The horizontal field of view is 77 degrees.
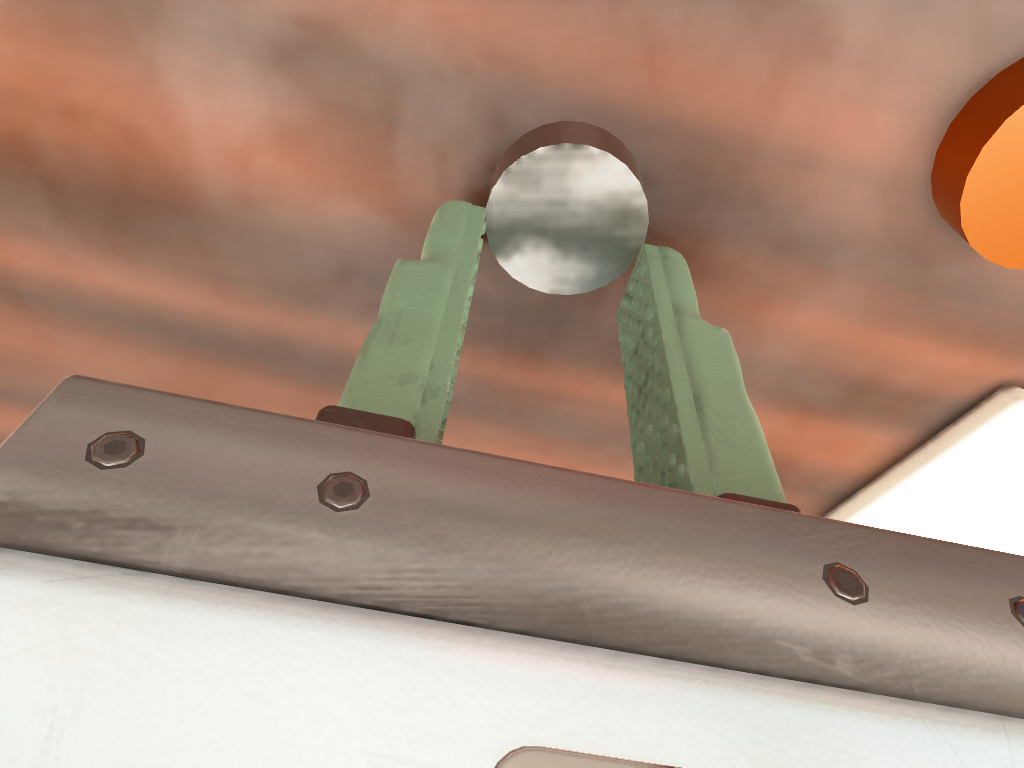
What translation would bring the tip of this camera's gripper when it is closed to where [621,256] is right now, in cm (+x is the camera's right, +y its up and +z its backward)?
(1.5, 0.1, 0.3)

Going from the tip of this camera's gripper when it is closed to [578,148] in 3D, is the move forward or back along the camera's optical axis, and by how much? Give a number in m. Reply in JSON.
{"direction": "back", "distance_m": 0.018}

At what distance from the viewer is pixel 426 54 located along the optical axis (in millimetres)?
135

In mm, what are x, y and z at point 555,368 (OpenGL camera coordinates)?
(13, 4, -186)

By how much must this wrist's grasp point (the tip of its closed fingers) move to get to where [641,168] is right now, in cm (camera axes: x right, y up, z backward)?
(2.0, 2.1, 0.2)

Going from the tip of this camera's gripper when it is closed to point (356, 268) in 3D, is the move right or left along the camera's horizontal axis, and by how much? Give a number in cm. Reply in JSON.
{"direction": "left", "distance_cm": 5.1}

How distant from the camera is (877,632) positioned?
6.1cm

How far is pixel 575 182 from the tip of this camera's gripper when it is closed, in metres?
0.020

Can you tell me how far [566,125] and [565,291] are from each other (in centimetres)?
3.7

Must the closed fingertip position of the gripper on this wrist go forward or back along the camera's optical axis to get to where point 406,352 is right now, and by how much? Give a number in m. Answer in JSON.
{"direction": "back", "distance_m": 0.053}

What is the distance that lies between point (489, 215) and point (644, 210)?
0.034 meters

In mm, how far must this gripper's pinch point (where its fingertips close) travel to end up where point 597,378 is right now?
49

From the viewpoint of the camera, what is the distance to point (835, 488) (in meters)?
0.211

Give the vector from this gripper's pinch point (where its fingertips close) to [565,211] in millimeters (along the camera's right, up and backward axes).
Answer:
(2, 9, 9)

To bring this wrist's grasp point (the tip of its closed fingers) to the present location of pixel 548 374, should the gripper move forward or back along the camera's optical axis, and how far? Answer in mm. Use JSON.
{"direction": "forward", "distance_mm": 38}

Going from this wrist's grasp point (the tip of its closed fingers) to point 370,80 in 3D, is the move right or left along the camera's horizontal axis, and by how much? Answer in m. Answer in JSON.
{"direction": "left", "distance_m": 0.040}

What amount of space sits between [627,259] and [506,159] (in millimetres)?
35

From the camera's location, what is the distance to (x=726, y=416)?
102mm

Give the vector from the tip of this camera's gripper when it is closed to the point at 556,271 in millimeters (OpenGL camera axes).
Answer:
(0, -2, 0)

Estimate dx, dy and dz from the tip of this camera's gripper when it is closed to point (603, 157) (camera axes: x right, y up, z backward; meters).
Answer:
(0.009, 0.018, 0.017)
